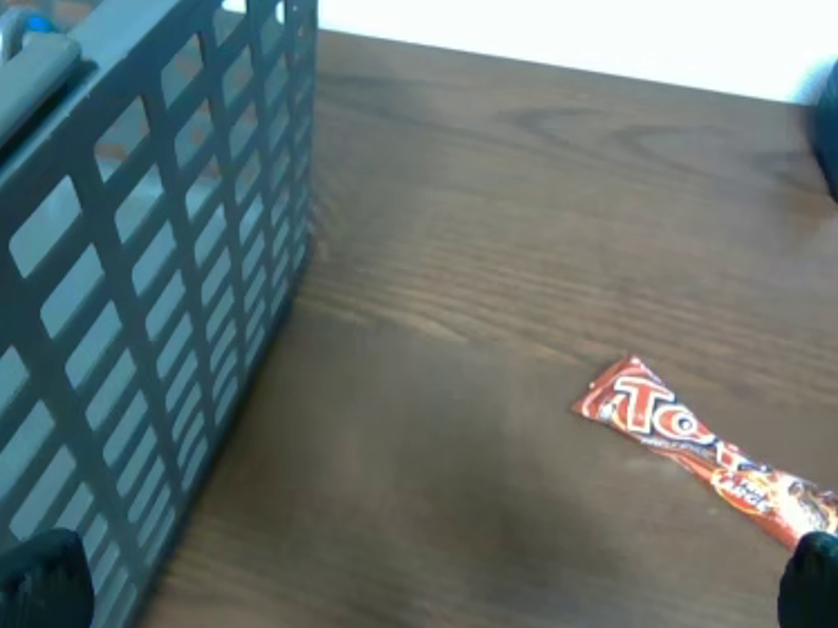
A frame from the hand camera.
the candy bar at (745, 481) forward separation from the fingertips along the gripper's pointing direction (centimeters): 25
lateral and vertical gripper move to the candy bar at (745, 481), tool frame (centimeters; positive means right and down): 17, 18
